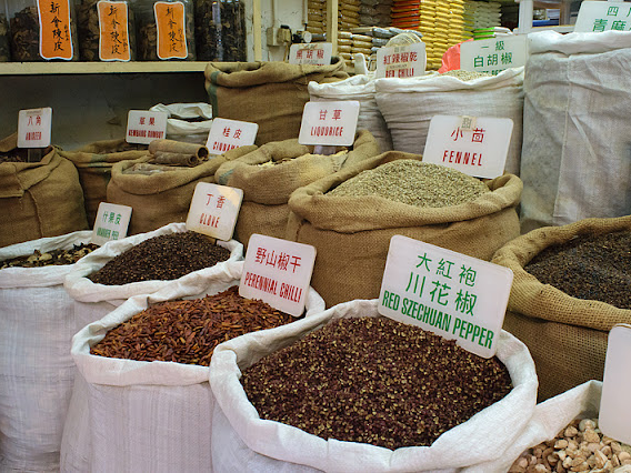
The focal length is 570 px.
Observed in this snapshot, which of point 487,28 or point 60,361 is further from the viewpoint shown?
point 487,28

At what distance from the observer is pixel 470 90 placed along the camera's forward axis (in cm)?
153

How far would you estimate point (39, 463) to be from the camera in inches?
60.4

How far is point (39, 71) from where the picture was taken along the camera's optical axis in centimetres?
216

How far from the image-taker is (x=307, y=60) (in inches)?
85.3

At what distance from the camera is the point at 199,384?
3.14ft

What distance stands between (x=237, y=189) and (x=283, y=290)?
431 mm

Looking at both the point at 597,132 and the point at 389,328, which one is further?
the point at 597,132

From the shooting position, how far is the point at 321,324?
107 cm

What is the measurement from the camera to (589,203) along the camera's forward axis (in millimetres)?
1306

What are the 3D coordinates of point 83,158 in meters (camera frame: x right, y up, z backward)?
(-0.86, 0.29, -2.12)

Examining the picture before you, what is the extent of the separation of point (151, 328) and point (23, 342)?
591mm

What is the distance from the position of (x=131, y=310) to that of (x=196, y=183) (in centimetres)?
59

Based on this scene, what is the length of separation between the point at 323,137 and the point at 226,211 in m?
0.42

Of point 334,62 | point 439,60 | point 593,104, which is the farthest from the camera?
point 439,60

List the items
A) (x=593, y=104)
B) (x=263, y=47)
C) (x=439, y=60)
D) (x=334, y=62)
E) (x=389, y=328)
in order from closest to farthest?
(x=389, y=328), (x=593, y=104), (x=334, y=62), (x=263, y=47), (x=439, y=60)

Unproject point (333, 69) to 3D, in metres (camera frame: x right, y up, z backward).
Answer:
(0.06, 0.59, -2.00)

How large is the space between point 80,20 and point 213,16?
1.77ft

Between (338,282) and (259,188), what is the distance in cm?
41

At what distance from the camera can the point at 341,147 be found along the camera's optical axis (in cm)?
178

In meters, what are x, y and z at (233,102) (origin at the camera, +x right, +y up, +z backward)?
(-0.28, 0.46, -1.97)

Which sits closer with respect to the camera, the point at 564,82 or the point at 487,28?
the point at 564,82

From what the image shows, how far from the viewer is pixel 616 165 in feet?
4.12
